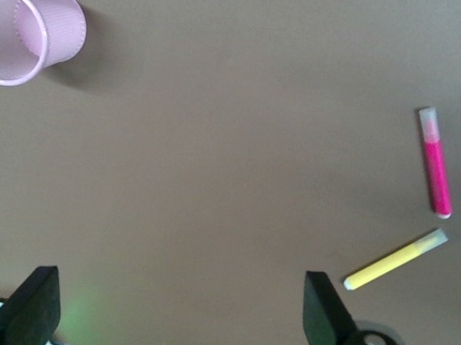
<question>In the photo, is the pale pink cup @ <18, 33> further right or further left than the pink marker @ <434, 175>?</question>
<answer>Left.</answer>
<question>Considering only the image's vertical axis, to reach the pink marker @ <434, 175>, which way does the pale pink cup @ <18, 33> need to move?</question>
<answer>Down.</answer>
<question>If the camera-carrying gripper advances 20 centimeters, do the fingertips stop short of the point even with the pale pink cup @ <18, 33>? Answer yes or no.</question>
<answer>Yes.</answer>
